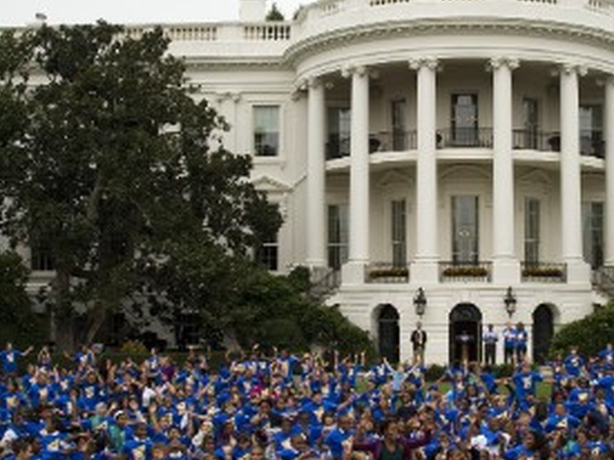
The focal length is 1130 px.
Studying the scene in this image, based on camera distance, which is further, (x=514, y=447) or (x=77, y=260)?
(x=77, y=260)

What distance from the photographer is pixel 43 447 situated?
14.1 metres

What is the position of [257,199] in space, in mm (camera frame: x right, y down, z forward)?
(-1661, -1043, 39644)

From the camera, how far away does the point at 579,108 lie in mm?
42824

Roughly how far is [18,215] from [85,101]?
605 centimetres

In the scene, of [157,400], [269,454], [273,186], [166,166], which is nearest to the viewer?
[269,454]

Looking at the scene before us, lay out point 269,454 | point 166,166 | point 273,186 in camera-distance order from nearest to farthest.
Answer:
1. point 269,454
2. point 166,166
3. point 273,186

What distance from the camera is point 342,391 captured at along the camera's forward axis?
20514mm

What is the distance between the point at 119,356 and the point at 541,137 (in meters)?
17.6

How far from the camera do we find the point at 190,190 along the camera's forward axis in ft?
127

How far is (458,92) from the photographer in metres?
42.5

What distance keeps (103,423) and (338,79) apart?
27.3 m

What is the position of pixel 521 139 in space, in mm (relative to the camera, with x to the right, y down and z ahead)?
(8015, -3408, 41737)

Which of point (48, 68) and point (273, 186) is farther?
point (273, 186)

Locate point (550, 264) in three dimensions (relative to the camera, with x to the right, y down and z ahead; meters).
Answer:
(8.73, 1.24, 39.86)

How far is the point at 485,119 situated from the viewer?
4208cm

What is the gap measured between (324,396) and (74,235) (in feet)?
63.3

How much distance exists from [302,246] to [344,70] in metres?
7.81

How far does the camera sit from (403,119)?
142ft

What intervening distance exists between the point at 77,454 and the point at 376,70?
28321 mm

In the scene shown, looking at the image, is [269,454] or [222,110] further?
[222,110]

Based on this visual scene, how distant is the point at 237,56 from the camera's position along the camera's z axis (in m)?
46.1

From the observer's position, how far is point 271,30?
152ft
